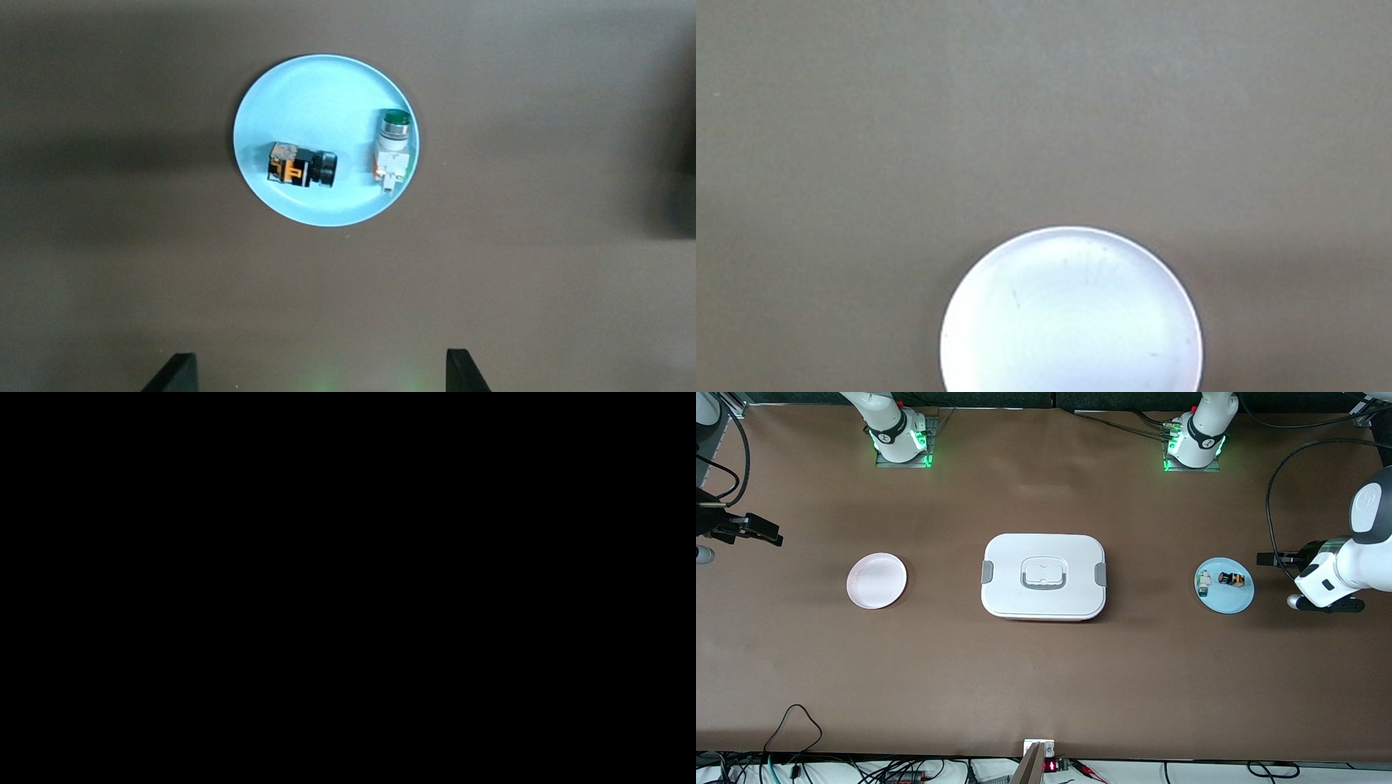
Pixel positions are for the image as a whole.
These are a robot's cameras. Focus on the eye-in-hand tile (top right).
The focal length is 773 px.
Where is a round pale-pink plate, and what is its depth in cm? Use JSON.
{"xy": [1072, 349], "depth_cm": 55.9}
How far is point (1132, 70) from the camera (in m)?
0.522
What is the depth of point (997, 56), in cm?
51.8
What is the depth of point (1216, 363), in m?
0.566
